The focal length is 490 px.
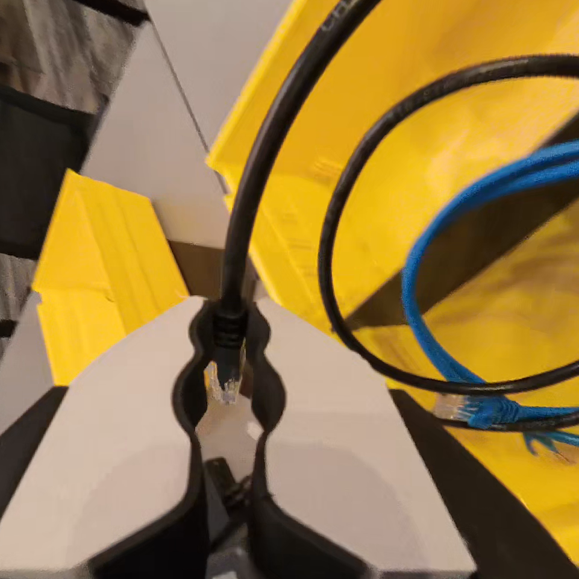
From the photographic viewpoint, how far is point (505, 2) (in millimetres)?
308

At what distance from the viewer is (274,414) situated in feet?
0.305

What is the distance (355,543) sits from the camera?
0.209 ft

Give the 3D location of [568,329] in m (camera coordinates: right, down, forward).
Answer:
(0.141, 0.024, 0.272)

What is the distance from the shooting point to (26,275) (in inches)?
130.94

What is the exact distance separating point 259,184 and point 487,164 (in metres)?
0.233

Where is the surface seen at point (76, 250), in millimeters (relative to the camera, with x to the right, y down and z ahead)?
(-289, -48, 626)

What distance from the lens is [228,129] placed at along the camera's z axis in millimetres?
319

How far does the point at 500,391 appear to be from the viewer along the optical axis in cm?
19.9

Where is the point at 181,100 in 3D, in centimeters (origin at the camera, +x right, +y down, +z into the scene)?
(-12.9, -20.8, 56.4)

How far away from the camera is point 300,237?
32.9cm

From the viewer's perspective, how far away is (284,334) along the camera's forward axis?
0.109 metres

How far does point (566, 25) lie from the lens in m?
0.286
